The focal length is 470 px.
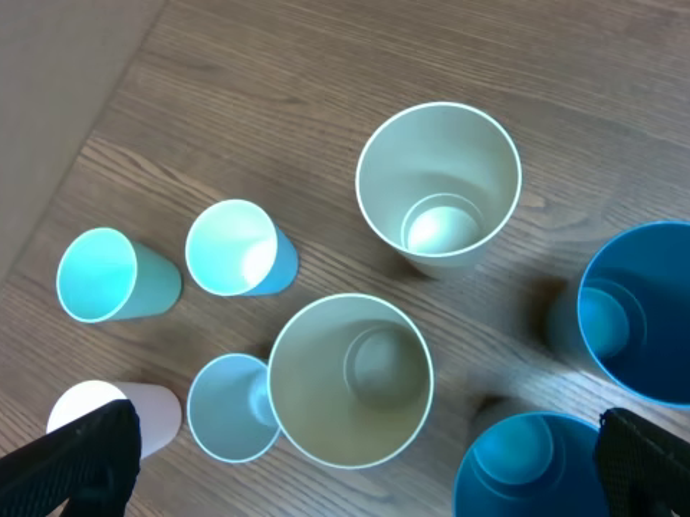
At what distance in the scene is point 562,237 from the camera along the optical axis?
15.36 inches

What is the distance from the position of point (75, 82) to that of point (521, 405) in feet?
1.75

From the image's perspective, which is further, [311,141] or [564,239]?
[311,141]

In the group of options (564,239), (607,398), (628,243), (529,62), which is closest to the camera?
(628,243)

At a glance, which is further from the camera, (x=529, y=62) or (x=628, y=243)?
(x=529, y=62)

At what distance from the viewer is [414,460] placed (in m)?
0.39

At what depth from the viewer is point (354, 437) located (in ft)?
0.94

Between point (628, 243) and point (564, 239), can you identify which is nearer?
point (628, 243)

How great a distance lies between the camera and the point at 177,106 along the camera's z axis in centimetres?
51.0

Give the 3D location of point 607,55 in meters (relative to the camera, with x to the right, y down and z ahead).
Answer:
(0.240, -0.186, 0.410)

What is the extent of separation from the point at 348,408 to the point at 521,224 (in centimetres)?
21.4

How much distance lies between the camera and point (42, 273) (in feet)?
1.68

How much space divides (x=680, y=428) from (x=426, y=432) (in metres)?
0.20

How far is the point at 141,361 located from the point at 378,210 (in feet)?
0.98

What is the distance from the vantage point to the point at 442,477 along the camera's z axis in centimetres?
37.9

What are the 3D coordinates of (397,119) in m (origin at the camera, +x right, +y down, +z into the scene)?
(0.031, -0.080, 0.269)

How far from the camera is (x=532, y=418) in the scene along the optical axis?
1.155ft

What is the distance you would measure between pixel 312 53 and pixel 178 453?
1.349ft

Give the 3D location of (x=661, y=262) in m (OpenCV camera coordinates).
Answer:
(0.184, 0.002, 0.259)

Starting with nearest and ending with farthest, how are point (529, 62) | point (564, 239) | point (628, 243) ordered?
1. point (628, 243)
2. point (564, 239)
3. point (529, 62)

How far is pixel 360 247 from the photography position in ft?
1.42

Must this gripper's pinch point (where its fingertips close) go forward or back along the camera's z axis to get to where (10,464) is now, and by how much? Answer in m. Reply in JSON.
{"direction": "back", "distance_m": 0.026}

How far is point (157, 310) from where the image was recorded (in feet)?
1.47

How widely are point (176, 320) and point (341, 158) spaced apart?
0.738 ft

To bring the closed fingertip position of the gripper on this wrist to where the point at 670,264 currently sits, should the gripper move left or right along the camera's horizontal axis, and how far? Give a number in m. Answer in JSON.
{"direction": "right", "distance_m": 0.183}

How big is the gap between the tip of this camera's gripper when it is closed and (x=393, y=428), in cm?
21.6

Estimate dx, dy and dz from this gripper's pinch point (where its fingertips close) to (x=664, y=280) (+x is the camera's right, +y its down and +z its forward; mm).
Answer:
(192, -20, 179)
